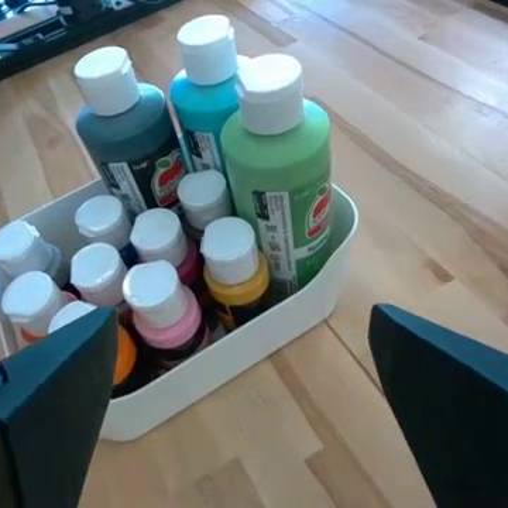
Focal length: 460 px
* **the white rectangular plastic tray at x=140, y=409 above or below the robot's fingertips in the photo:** below
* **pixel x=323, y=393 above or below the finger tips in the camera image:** below
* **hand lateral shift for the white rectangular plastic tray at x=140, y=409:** 5 centimeters left
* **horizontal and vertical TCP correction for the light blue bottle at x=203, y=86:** 2 centimeters left, then 5 centimeters up
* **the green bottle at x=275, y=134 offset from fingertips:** 2 centimeters right, then 3 centimeters up, then 10 centimeters forward
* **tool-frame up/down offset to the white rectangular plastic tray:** 11 centimeters down
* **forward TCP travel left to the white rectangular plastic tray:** 11 centimeters
